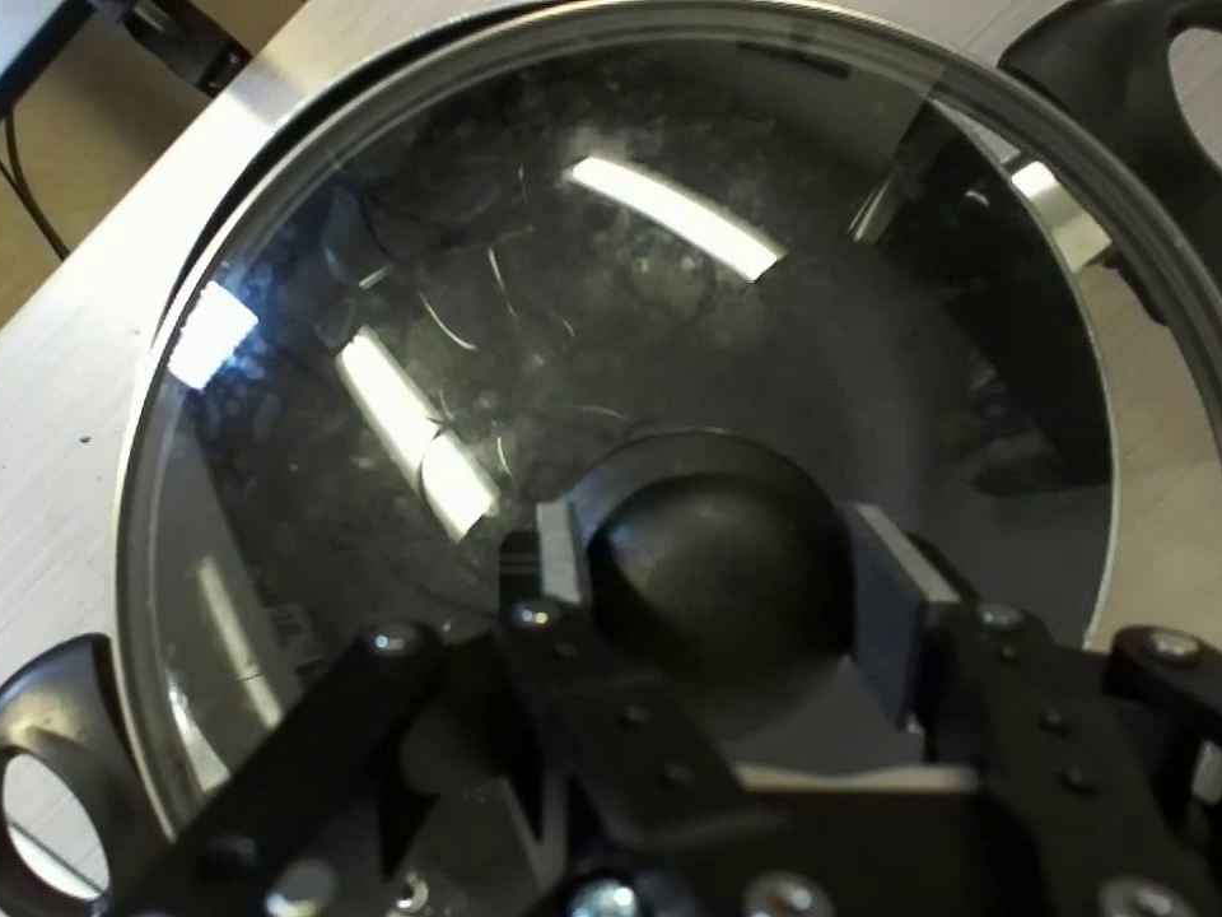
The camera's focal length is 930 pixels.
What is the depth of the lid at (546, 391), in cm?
20.5
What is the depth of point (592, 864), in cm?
9.0
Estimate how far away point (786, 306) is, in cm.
21.4
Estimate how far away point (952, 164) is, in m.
0.214
